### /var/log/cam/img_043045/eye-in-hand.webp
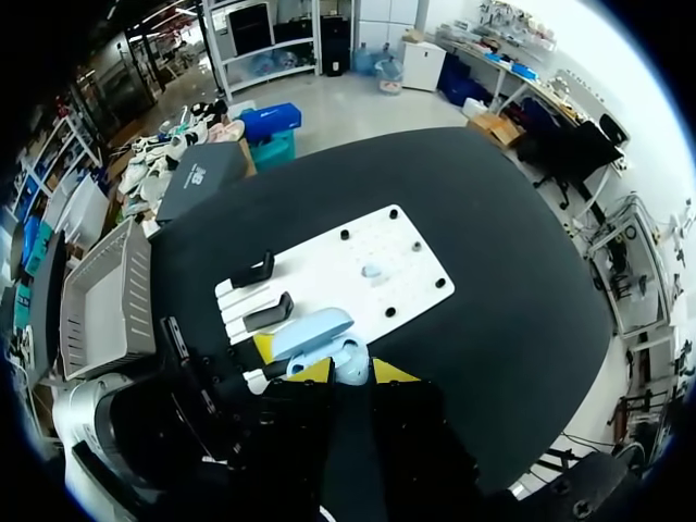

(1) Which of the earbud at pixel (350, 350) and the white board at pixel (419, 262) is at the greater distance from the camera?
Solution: The white board.
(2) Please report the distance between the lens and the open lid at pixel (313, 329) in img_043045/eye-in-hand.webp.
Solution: Around 11.2 cm.
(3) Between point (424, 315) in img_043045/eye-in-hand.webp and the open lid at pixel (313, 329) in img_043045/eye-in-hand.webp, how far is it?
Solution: Around 20.9 cm.
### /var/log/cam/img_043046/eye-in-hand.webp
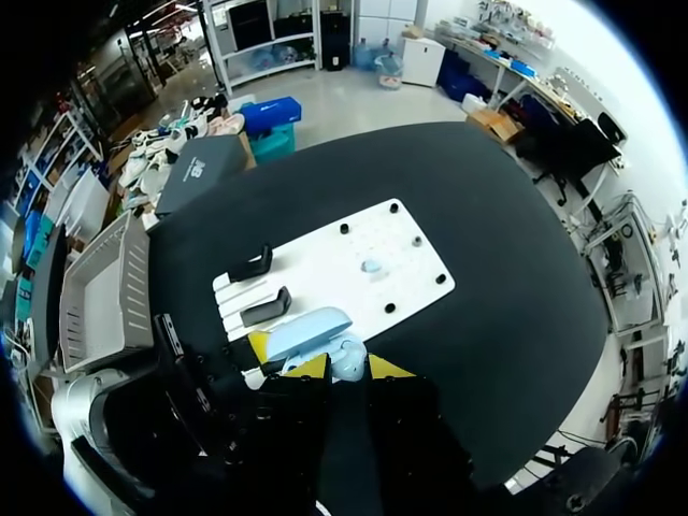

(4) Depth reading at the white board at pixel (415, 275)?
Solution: Around 28.6 cm.
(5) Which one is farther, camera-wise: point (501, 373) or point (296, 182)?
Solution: Point (296, 182).
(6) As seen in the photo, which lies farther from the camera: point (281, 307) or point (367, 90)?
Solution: Point (367, 90).
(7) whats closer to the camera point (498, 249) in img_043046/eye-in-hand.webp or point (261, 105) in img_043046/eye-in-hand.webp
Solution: Point (498, 249) in img_043046/eye-in-hand.webp.
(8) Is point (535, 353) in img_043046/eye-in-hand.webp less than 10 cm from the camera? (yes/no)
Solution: No.
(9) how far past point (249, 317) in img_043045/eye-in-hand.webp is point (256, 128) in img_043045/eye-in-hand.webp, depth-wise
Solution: Around 73.6 cm.
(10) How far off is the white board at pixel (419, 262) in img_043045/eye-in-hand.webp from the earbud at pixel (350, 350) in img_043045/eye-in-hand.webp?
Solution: Around 22.2 cm.
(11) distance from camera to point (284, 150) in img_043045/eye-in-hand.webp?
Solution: Around 103.5 cm.
